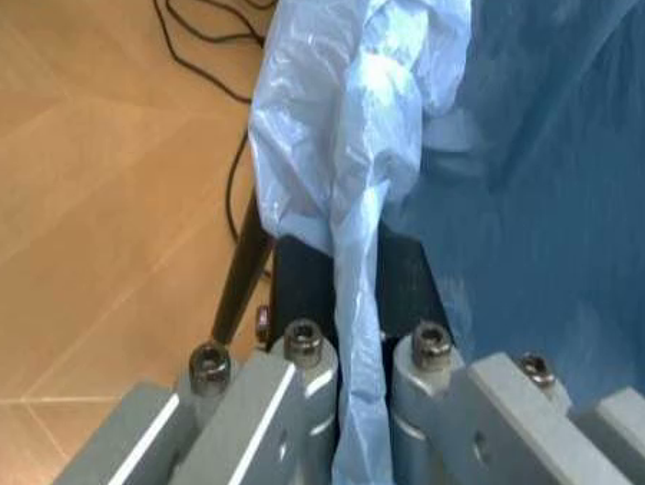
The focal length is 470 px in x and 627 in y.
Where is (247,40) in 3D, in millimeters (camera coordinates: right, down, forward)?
(-161, -324, 978)

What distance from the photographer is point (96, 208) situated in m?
0.69

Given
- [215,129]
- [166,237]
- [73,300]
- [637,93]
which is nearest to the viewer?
[637,93]

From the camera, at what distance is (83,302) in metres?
0.62

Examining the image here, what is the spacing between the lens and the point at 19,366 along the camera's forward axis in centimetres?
55.8

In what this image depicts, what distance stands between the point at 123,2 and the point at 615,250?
0.95 meters

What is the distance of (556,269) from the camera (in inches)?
7.68

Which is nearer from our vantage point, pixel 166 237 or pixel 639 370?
pixel 639 370

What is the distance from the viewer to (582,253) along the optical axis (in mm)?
189

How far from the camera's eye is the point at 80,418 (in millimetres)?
559

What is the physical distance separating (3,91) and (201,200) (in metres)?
0.34

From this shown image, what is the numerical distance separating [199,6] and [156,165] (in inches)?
14.06

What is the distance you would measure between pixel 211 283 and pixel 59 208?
23.8 centimetres

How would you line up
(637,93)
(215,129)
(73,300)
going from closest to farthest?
(637,93) < (73,300) < (215,129)

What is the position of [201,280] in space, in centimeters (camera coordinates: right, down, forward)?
(-18.4, 4.3, 69.9)

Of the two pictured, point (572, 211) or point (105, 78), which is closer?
point (572, 211)

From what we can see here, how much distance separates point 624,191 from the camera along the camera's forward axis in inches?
7.05

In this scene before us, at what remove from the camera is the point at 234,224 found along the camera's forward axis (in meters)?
0.76

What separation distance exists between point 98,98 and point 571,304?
30.98 inches

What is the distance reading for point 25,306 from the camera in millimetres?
591

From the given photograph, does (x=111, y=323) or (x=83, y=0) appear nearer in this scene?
(x=111, y=323)

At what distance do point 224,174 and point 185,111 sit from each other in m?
0.12

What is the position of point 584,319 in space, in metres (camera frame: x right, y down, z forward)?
(0.106, 0.023, 0.192)
